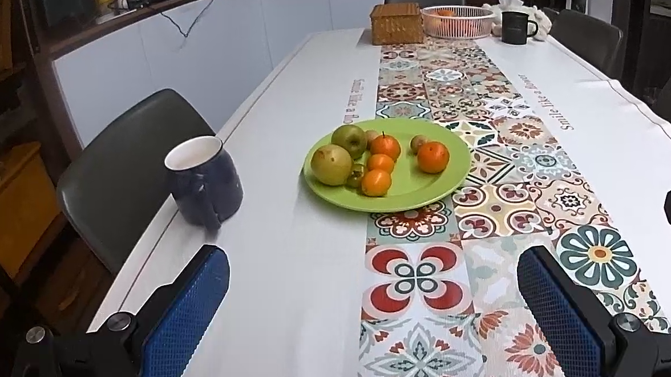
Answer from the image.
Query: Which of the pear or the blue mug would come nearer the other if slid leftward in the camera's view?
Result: the pear
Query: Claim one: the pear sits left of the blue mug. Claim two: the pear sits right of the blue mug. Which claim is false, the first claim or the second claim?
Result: the first claim
